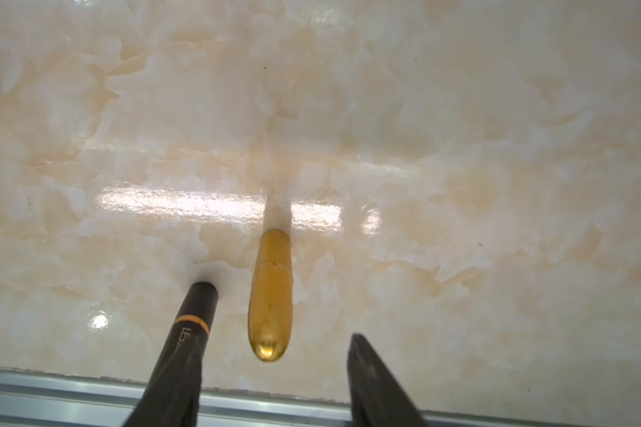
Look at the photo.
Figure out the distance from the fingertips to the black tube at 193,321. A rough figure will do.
Looks like 0.09 m.

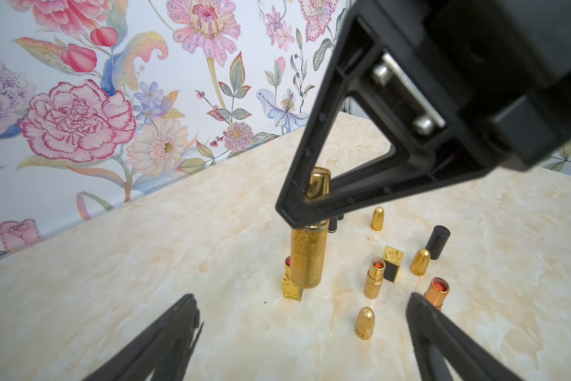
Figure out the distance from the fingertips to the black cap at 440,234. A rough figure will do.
Looks like 0.27 m.

